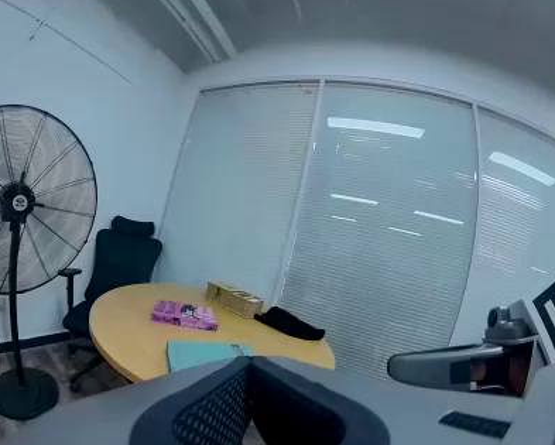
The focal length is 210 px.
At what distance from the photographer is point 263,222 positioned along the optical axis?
1.368 metres

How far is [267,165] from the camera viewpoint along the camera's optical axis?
1.439m

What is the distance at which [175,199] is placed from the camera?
1594 mm

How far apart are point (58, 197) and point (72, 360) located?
3.757 ft

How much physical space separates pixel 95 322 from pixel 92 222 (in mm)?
567

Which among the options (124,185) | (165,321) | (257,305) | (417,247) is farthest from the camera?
(124,185)

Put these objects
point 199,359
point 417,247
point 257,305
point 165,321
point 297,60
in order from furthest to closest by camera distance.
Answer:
1. point 297,60
2. point 417,247
3. point 257,305
4. point 165,321
5. point 199,359

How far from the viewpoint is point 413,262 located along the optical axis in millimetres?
1090

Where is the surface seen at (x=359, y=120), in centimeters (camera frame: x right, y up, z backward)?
(53.6, 66.4, -133.4)

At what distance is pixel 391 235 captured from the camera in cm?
115.2

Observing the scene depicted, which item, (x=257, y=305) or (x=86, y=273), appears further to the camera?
(x=86, y=273)

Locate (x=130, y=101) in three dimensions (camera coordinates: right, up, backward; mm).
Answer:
(-1073, 977, -1320)

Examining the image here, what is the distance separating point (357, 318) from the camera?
110.1 cm

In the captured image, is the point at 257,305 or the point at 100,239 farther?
the point at 100,239

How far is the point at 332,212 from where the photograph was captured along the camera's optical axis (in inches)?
49.89

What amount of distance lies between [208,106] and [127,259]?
142.5 cm

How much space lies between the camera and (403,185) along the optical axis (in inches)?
46.78

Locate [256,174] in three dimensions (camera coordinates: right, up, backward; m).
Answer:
(-0.139, 0.329, -1.448)

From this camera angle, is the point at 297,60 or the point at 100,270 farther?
the point at 297,60

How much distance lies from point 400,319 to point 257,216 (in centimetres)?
104.7

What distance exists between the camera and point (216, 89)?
67.13 inches

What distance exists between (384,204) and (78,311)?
1909 millimetres

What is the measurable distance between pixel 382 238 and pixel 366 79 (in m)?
1.081
